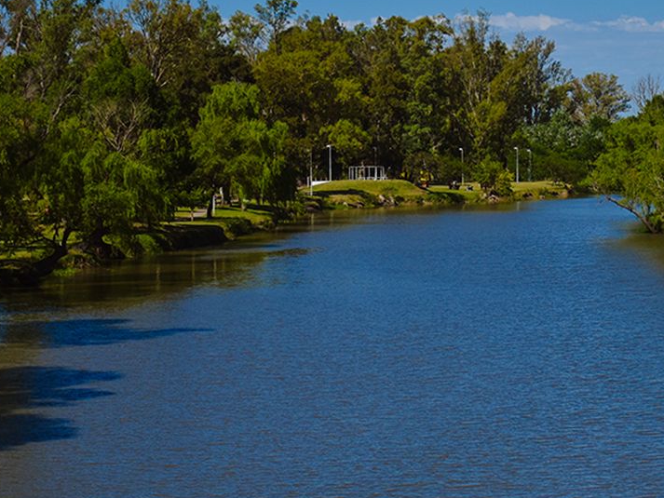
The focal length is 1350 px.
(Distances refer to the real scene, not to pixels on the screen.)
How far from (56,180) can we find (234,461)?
40622 millimetres

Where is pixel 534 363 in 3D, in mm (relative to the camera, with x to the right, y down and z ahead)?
(5739, 3257, 38004)

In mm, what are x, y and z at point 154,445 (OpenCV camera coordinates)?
(-3668, 4083, 28392)

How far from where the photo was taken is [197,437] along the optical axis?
95.3 feet

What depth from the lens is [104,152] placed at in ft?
244

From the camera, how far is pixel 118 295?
60.2 meters

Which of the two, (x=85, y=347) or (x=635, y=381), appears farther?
(x=85, y=347)

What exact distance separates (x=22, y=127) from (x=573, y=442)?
35463 millimetres

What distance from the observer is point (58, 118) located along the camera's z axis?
2928 inches

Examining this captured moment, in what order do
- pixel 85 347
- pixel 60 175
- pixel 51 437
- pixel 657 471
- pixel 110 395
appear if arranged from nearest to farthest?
pixel 657 471 < pixel 51 437 < pixel 110 395 < pixel 85 347 < pixel 60 175

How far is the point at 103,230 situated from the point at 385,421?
46.8 meters

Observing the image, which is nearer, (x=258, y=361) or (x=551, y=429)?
(x=551, y=429)

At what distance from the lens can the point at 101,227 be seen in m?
73.1

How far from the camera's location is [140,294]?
60481mm

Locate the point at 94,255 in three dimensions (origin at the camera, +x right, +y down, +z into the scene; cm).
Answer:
(-1321, 40, 7752)

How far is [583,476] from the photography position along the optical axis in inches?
965

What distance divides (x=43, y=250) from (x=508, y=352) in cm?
3541

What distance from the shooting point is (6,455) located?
90.7 ft

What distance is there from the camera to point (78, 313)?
53.0m

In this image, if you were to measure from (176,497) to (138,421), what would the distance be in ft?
23.8

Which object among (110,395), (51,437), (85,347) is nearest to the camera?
(51,437)

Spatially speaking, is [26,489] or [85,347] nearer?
[26,489]

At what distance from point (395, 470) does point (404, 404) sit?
6.84 m
